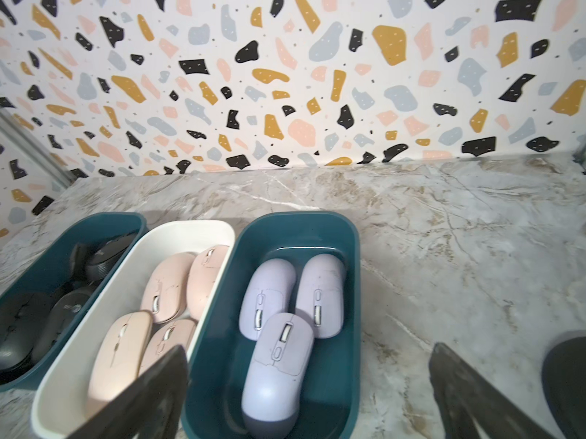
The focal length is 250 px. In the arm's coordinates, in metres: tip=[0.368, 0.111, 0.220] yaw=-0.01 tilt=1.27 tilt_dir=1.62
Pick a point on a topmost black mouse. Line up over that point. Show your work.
Topmost black mouse: at (99, 266)
Spot straight below the gripper: (343, 424)
Gap right in the picture ≈ -0.334 m
Gap up in the picture ≈ 0.174 m
Picture right, in the arm's axes = (cos(yaw), sin(yaw)) = (cos(-0.01), sin(-0.01)) = (1.000, -0.010)
Picture up, in the arm's axes = (-sin(yaw), cos(yaw)) = (0.010, 1.000)
Move = gap right × picture right + gap up × picture up = -0.334 × (1.000, -0.010) + 0.174 × (0.010, 1.000) = (-0.332, 0.177) m
Goal = tip + move = (0.368, 0.111) + (-0.332, 0.177) = (0.036, 0.288) m
Distance to move = √((-0.332)² + 0.177²) = 0.376 m
Lined up before the move (within 0.02 m)? 0.376 ≥ 0.02, so no
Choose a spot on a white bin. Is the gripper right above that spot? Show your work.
White bin: at (62, 392)
Spot straight below the gripper: (343, 424)
Gap right in the picture ≈ -0.297 m
Gap up in the picture ≈ 0.032 m
Picture right, in the arm's axes = (cos(yaw), sin(yaw)) = (cos(-0.01), sin(-0.01)) = (1.000, -0.010)
Picture up, in the arm's axes = (-sin(yaw), cos(yaw)) = (0.010, 1.000)
Move = gap right × picture right + gap up × picture up = -0.297 × (1.000, -0.010) + 0.032 × (0.010, 1.000) = (-0.297, 0.035) m
Goal = tip + move = (0.368, 0.111) + (-0.297, 0.035) = (0.071, 0.146) m
Distance to move = √((-0.297)² + 0.035²) = 0.299 m
Lined up (within 0.02 m)? 0.299 ≥ 0.02, so no
